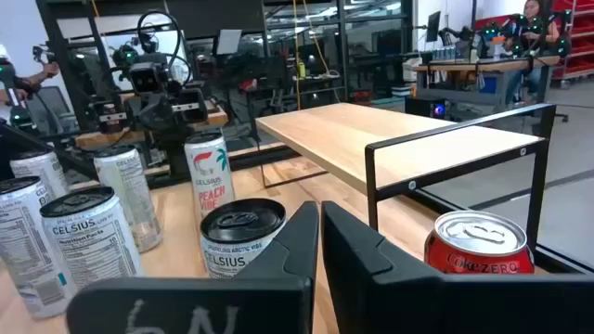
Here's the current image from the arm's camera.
[request] how far away is the surface at column 206, row 183 from the camera in this shot
Use centimeters.
[reply] Approx. 43cm
[request] From the surface at column 376, row 61, how far is the surface at column 350, row 59, in centimeters?
[reply] Approx. 37cm
[request] What depth does the camera see the surface at column 350, row 59 at, in centimeters?
[reply] Approx. 429cm
[request] Find the depth of the surface at column 376, row 61. Use centimeters.
[reply] Approx. 428cm
